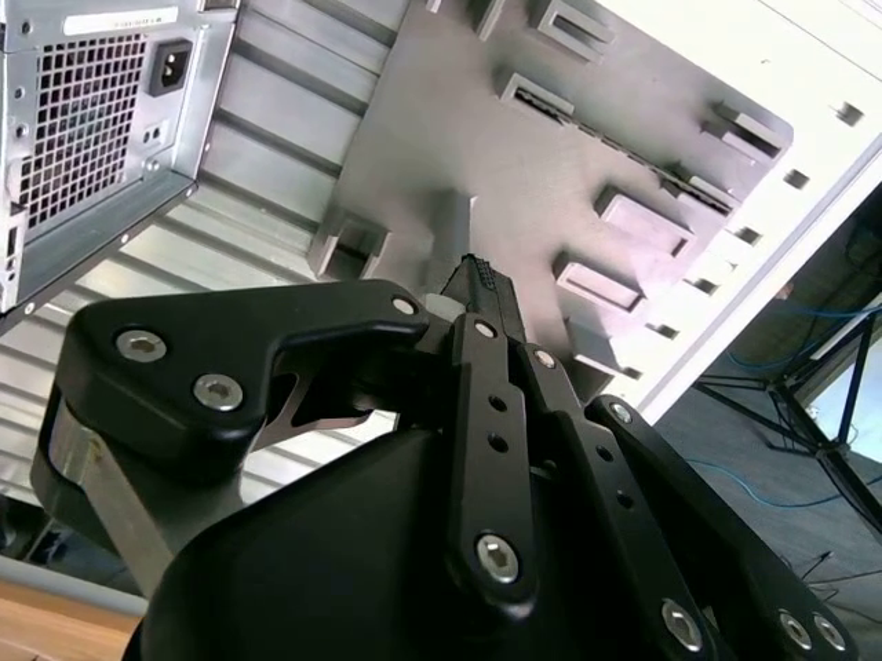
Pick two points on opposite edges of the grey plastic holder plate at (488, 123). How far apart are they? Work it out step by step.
Physical span ≈ 21.5 cm
Edges: (375, 94), (712, 235)
Span in the image = √((712 − 375)² + (235 − 94)²) = 365 px
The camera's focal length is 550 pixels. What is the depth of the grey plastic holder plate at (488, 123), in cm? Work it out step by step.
Depth = focal length × physical span / span in the image = 550 × 21.5 / 365 = 32.4 cm
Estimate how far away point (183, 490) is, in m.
0.074
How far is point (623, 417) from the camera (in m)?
0.122
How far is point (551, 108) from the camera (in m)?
0.273
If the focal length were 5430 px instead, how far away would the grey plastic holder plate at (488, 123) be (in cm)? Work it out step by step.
Depth = focal length × physical span / span in the image = 5430 × 21.5 / 365 = 319.8 cm
